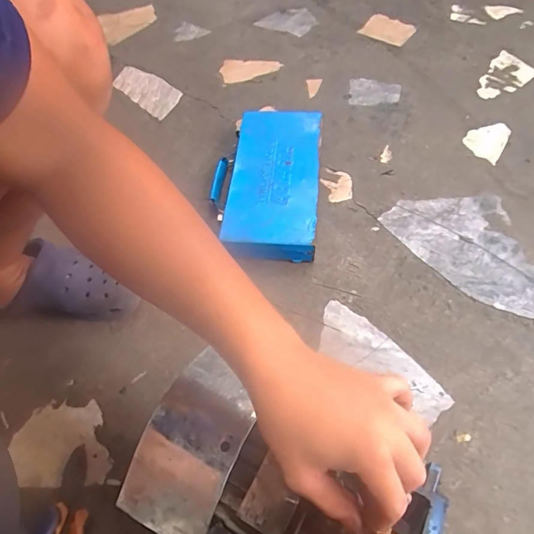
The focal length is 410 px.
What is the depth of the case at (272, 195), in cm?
71.1
